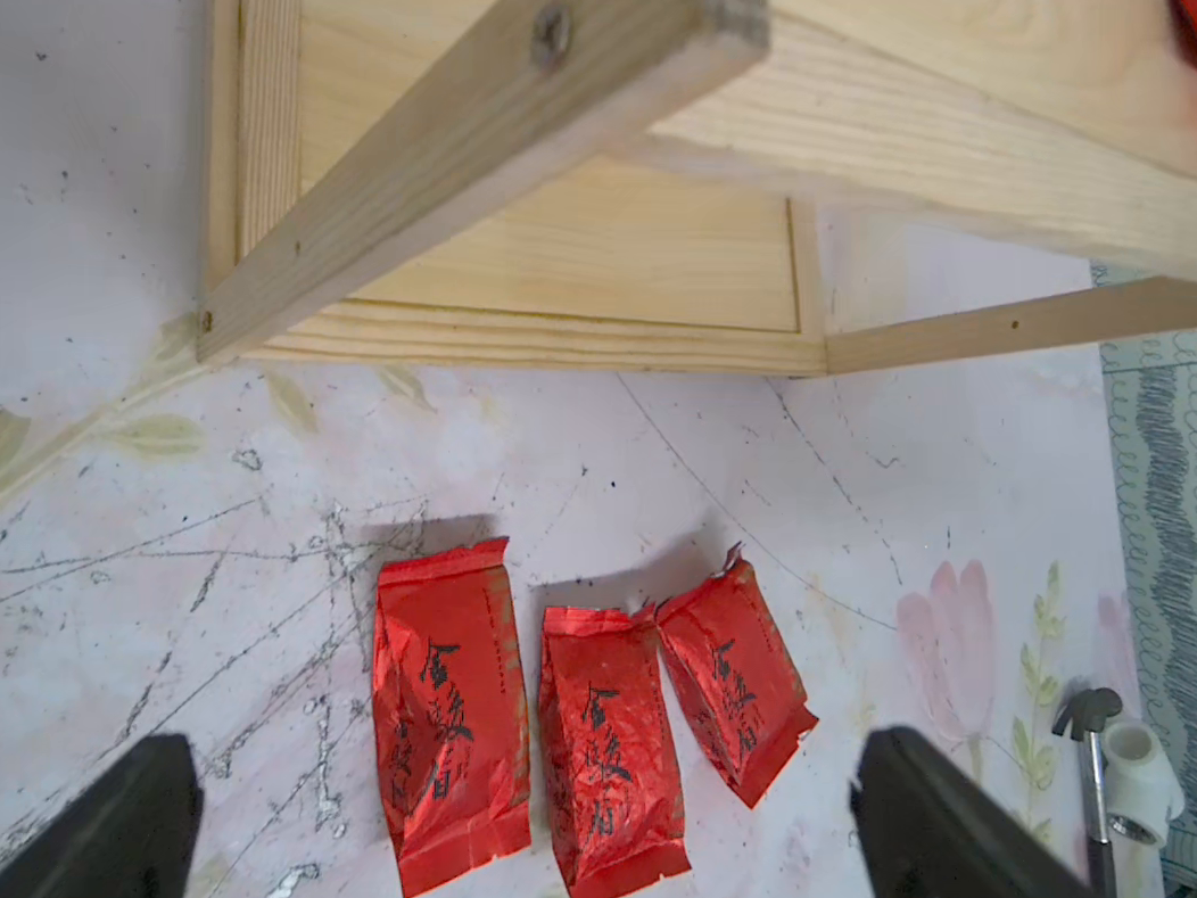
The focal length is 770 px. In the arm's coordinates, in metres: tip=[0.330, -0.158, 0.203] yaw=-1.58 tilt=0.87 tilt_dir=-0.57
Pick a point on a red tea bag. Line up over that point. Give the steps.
Red tea bag: pixel (446, 636)
Where the gripper would land: (224, 629)
Gap right in the image ~ 0.071 m
Gap up in the image ~ -0.004 m
Image right, in the arm's axes = (cos(yaw), sin(yaw)) = (cos(-1.58), sin(-1.58)) = (-0.009, -1.000)
Image up, in the arm's axes = (-sin(yaw), cos(yaw)) = (1.000, -0.009)
Move = gap right * image right + gap up * image up = 0.071 * (-0.009, -1.000) + (-0.004) * (1.000, -0.009) = (-0.005, -0.071) m
Goal = tip + move = (0.330, -0.158) + (-0.005, -0.071) = (0.325, -0.229) m
Length of the move = sqrt((-0.005)**2 + (-0.071)**2) = 0.071 m
Lined up before moving (within 0.02 m)? 0.071 >= 0.02, so no
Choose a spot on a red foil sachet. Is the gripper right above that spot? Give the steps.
Red foil sachet: pixel (605, 726)
Where the gripper would land: (224, 629)
Gap right in the image ~ 0.135 m
Gap up in the image ~ -0.039 m
Image right, in the arm's axes = (cos(yaw), sin(yaw)) = (cos(-1.58), sin(-1.58)) = (-0.009, -1.000)
Image up, in the arm's axes = (-sin(yaw), cos(yaw)) = (1.000, -0.009)
Move = gap right * image right + gap up * image up = 0.135 * (-0.009, -1.000) + (-0.039) * (1.000, -0.009) = (-0.040, -0.135) m
Goal = tip + move = (0.330, -0.158) + (-0.040, -0.135) = (0.290, -0.293) m
Length of the move = sqrt((-0.040)**2 + (-0.135)**2) = 0.141 m
Lined up (within 0.02 m)? 0.141 >= 0.02, so no
